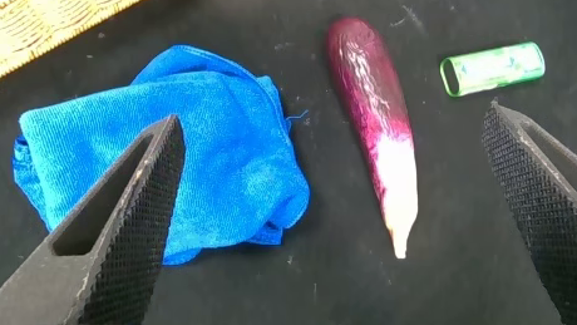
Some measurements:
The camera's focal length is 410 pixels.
the eggplant at (374, 113) depth	271 mm.
the eggplant at (374, 113)–the towel at (218, 152) distance	106 mm.
the towel at (218, 152) distance from viewpoint	244 mm.
line length pixel (414, 16) to pixel (440, 221)	167 mm.
measured depth of pixel (440, 221)	299 mm.
distant one of pixel (414, 16), pixel (399, 131)	Pixel (414, 16).
depth at pixel (366, 237)	288 mm.
camera range to pixel (437, 157)	308 mm.
